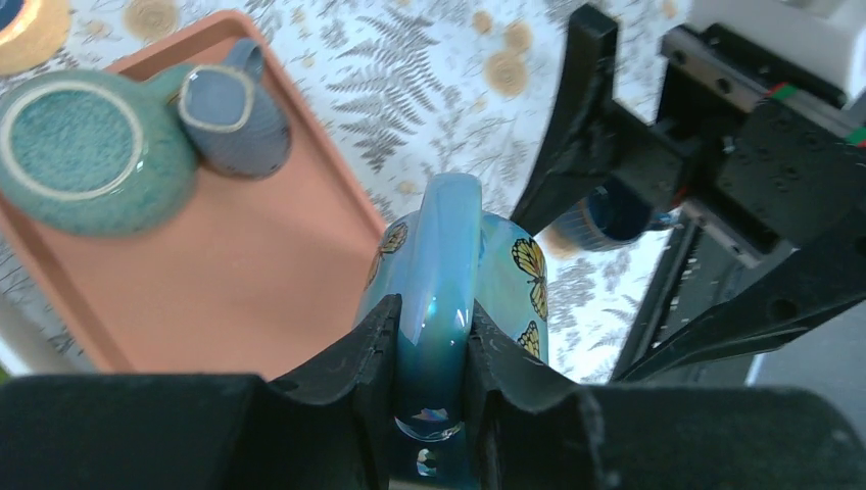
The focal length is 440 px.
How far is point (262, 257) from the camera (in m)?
0.356
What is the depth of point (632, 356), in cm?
44.8
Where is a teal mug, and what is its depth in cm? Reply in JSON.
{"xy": [459, 257], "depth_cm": 12.1}
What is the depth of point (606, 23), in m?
0.166
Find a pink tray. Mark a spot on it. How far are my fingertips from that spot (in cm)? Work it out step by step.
Where the fingertips would meet: pixel (428, 305), depth ≈ 14.9 cm
Pink tray: pixel (224, 293), depth ≈ 34.8 cm
Ahead = object depth − fingertip depth = 34.8 − 14.9 = 19.9 cm
Right of the fingertips ≈ -16.6 cm
Down from the fingertips ≈ 1.6 cm
Straight-line distance = √(ahead² + right² + down²) = √(19.9² + (-16.6)² + 1.6²) = 26.0 cm
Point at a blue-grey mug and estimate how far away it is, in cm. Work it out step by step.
Pixel: (236, 121)
Opposite edges: (187, 133), (274, 100)
Size in pixels = √((274 − 187)² + (133 − 100)²) = 93 px
True size ≈ 6.0 cm
Depth = focal length × true size ÷ size in pixels = 440 × 6.0 ÷ 93 = 28.4 cm
